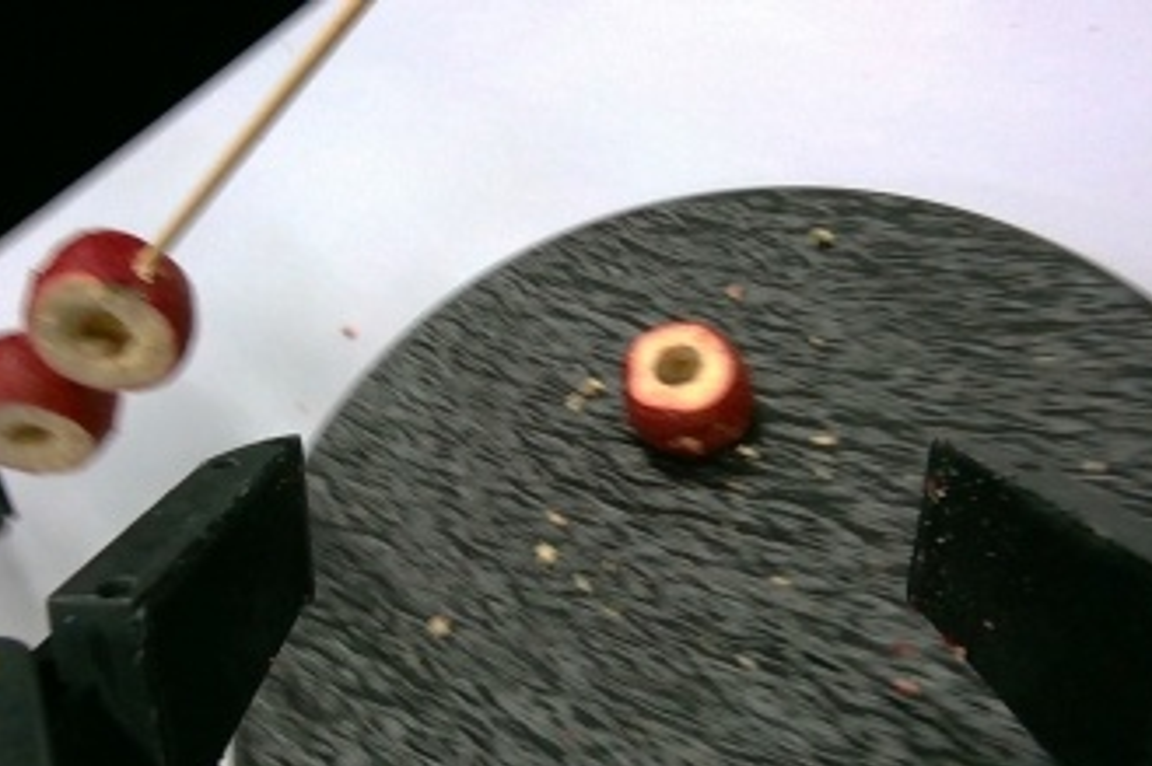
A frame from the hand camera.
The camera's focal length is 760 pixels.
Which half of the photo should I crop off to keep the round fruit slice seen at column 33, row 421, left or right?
right

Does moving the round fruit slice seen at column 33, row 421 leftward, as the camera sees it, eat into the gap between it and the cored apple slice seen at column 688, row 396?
no

